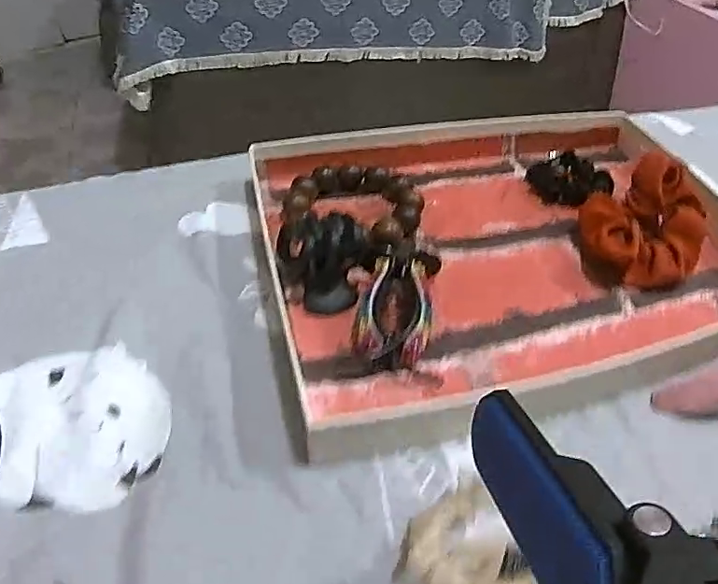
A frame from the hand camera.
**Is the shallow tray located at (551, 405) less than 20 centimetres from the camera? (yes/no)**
No

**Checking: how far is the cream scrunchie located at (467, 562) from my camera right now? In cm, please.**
Approx. 20.1 centimetres

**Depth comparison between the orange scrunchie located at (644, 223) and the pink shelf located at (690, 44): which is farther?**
The pink shelf

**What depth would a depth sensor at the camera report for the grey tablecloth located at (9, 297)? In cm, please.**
Approx. 31.0 centimetres

